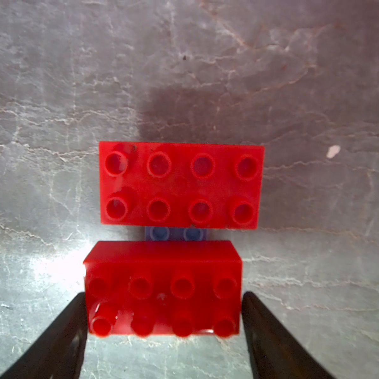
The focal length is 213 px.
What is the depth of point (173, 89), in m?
0.11
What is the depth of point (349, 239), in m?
0.12
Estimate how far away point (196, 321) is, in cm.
8.9
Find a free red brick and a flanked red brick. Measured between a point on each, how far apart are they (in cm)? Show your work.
Free red brick: at (181, 185), depth: about 8.1 cm
Flanked red brick: at (162, 263), depth: about 8.7 cm
Offset across the image: about 3.0 cm
Depth offset = 8.7 - 8.1 = 0.6 cm
Total distance = sqrt(offset across the image^2 + depth offset^2) = sqrt(3.0^2 + 0.6^2) = 3.1 cm
